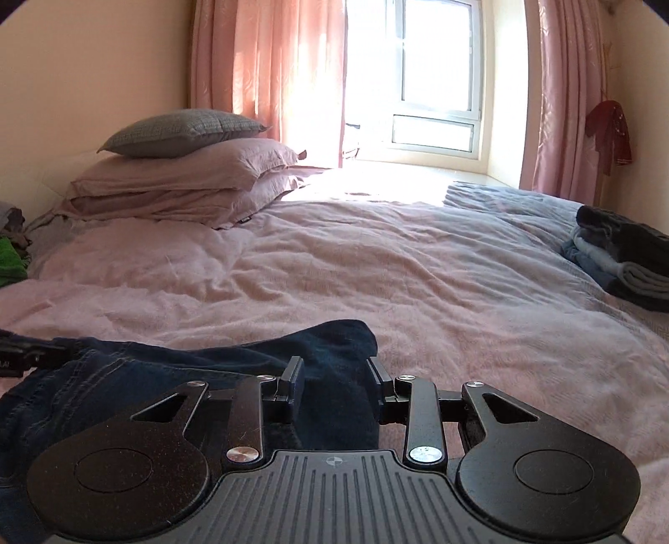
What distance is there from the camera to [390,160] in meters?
2.517

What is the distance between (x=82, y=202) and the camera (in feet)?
2.501

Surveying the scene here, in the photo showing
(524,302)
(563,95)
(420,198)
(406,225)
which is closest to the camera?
(524,302)

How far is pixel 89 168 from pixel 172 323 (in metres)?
0.966

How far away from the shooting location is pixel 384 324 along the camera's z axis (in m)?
0.324

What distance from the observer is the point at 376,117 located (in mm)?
2364

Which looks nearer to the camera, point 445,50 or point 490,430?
point 490,430

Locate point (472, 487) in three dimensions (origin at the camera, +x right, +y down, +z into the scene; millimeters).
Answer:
(26, 37, 46)

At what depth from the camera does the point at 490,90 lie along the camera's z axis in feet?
6.774

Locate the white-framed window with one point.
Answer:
[435,84]

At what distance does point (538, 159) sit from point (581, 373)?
6.509 feet

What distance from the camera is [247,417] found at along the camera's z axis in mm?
70

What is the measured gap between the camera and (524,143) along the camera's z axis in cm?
166.6

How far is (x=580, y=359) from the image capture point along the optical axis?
237 millimetres

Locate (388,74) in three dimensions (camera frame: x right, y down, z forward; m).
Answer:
(0.443, -1.828, 2.171)

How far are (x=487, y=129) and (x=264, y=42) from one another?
1944 mm

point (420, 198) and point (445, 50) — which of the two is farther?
point (445, 50)

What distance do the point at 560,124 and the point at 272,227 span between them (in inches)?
74.24
